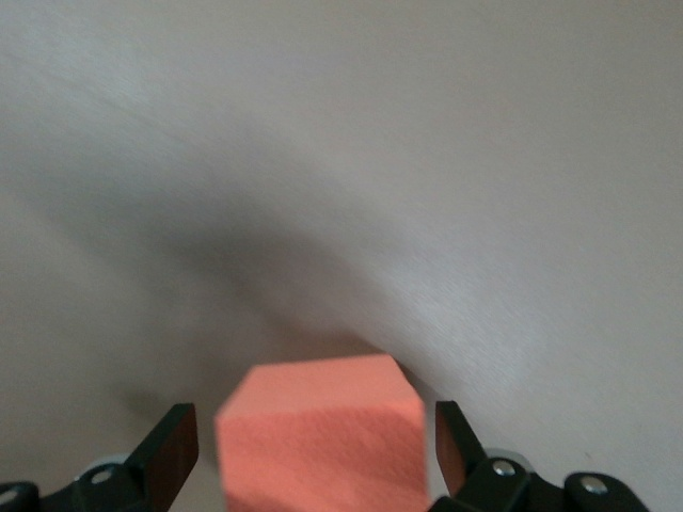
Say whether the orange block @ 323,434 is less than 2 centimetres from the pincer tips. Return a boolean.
False
